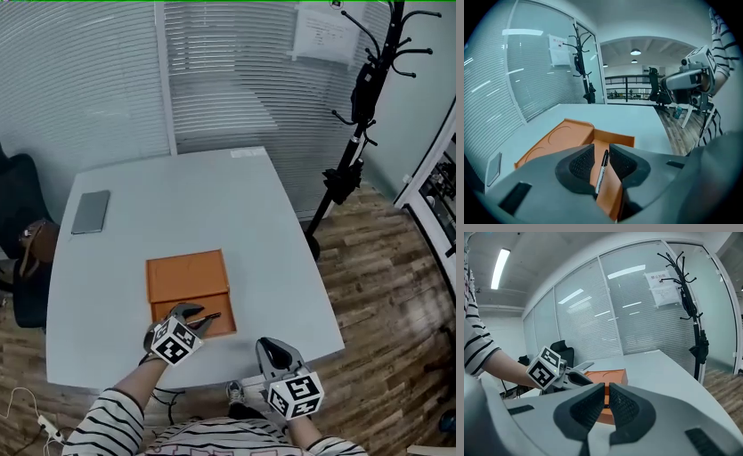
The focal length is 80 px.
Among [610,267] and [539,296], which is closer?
[610,267]

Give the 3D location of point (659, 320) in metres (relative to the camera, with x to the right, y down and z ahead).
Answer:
(0.666, -0.281, 0.824)

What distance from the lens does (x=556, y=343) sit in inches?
50.13

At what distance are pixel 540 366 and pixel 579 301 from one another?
1288 mm

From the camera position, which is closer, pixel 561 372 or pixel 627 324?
pixel 561 372

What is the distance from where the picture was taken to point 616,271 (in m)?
0.909

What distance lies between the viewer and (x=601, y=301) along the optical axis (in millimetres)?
1048

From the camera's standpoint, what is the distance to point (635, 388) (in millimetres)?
81

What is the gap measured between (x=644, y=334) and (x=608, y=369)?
614 millimetres

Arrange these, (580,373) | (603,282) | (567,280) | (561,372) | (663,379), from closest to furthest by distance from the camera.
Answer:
(561,372), (580,373), (663,379), (603,282), (567,280)

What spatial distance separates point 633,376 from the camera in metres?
0.468

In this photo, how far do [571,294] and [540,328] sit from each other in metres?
1.212

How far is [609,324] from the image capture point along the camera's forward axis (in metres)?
1.054

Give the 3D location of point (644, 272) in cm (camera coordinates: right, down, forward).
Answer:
(54.4, -94.6, 77.0)

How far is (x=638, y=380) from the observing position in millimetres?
409

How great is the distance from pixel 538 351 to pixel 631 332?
235.6 centimetres

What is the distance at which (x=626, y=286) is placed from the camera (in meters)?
0.904

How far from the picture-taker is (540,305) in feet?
5.418

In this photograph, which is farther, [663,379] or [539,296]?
[539,296]

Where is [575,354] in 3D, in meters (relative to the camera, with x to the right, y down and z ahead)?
(-0.472, 0.190, 1.341)

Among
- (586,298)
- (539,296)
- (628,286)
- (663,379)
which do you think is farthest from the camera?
(539,296)

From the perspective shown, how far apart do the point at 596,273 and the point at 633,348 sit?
1.255m

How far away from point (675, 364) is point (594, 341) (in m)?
0.985
